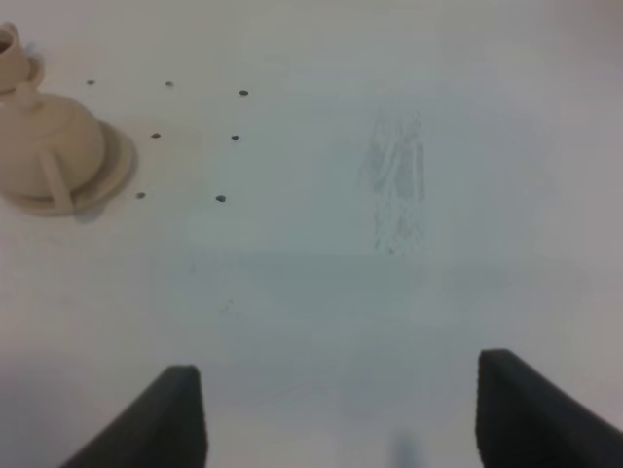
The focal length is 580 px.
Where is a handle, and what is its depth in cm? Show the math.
Location: (61, 195)
Opposite edges: (45, 150), (67, 214)
Size in pixels = sqrt((67 - 45)^2 + (214 - 150)^2) = 68 px
Actual size ≈ 5.3 cm
Distance = focal length * actual size / size in pixels = 580 * 5.3 / 68 = 45.2 cm
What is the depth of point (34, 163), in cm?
43.3
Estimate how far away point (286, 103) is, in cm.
54.9
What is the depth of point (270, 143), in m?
0.52
